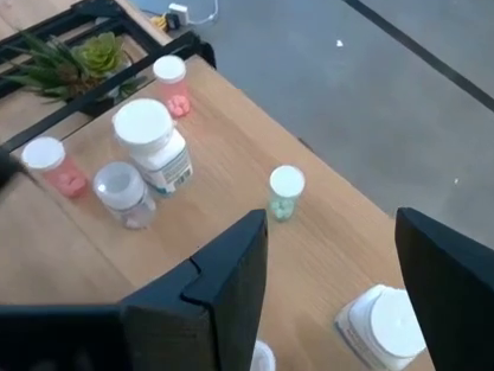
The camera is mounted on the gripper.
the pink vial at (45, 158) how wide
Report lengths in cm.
2.5 centimetres
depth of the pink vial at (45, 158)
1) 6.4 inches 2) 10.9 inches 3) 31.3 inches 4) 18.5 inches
2
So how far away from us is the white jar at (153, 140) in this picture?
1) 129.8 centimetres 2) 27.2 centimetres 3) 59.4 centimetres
2
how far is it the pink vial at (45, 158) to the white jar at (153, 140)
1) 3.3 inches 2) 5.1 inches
1
